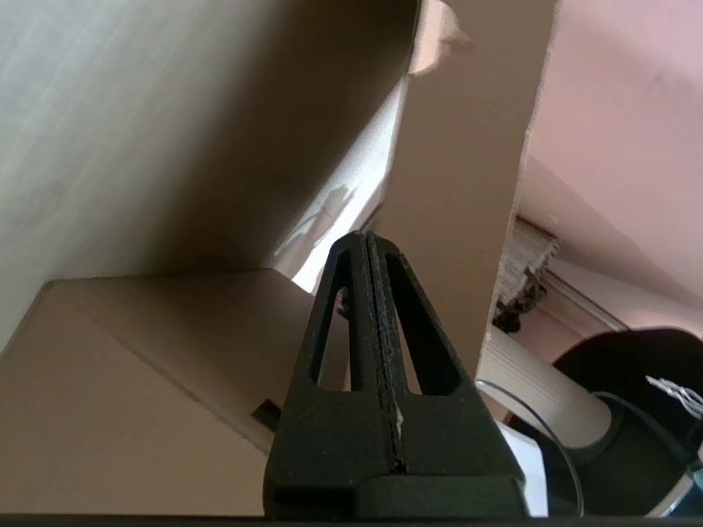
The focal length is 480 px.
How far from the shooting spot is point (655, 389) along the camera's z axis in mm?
873

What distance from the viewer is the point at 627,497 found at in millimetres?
816

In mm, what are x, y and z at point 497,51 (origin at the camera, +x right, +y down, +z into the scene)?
(52, -76, 173)

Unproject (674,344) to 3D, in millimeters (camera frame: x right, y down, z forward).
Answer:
(649, 163, 980)

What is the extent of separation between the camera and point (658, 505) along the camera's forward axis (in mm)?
782

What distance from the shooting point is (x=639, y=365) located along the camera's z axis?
98.5 centimetres

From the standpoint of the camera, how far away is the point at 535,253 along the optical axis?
3.644ft

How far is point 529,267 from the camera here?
1.103 m

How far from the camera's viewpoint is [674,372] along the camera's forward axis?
0.920m

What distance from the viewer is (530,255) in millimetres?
1112

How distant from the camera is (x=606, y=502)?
2.731 feet
